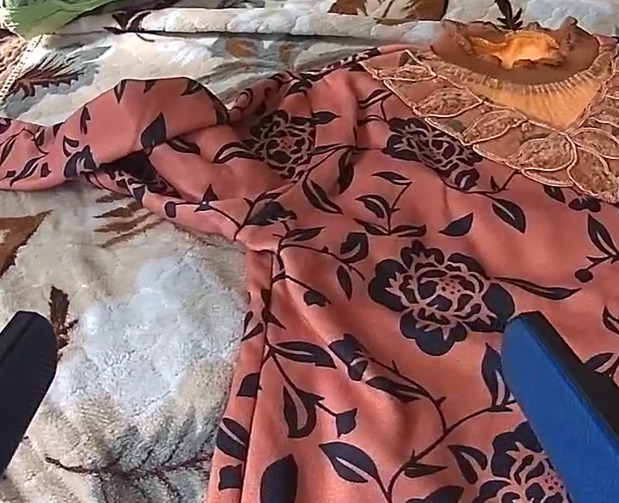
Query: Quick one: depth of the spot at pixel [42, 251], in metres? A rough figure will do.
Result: About 0.33 metres
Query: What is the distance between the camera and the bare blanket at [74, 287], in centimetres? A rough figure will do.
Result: About 31 centimetres
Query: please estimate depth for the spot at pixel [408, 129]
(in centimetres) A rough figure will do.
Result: About 38 centimetres
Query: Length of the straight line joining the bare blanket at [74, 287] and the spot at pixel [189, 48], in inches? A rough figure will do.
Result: About 11 inches
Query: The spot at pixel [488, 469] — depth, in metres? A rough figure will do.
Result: About 0.22 metres
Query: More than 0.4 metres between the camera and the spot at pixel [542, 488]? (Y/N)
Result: N
